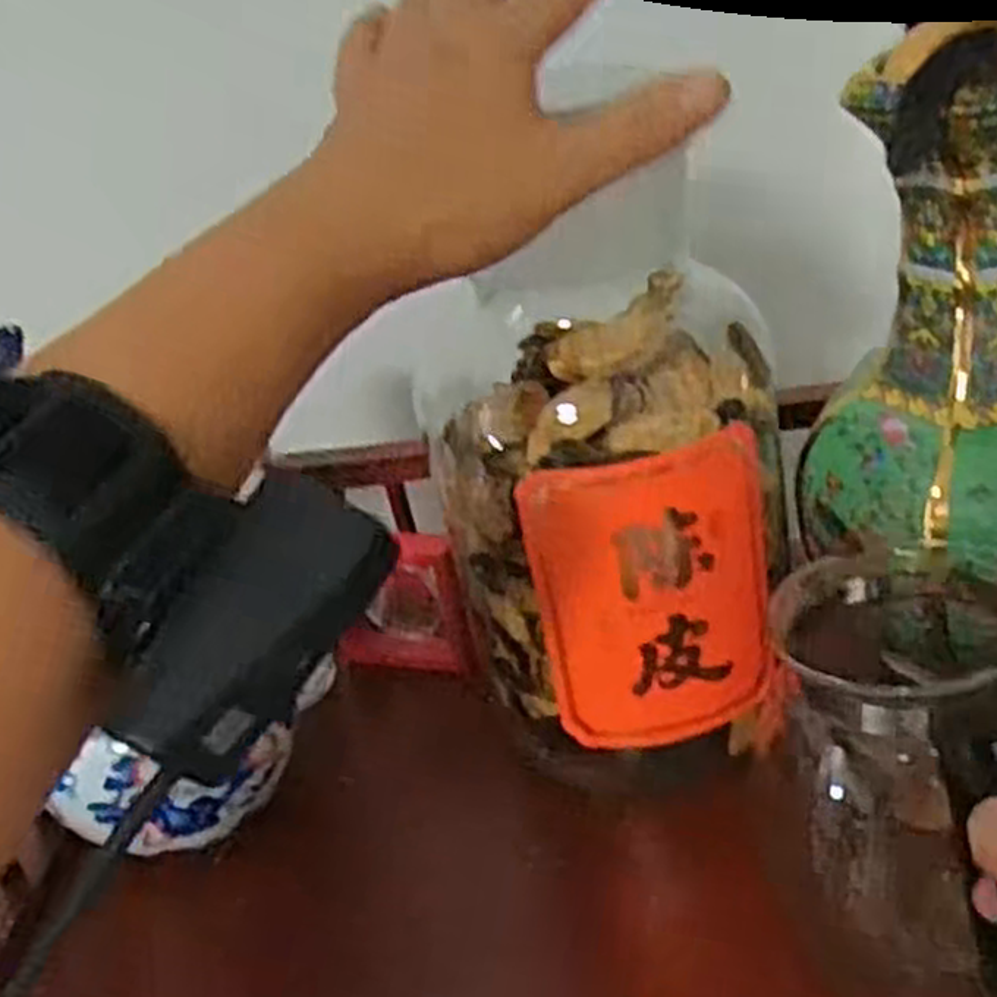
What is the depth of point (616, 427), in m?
0.41
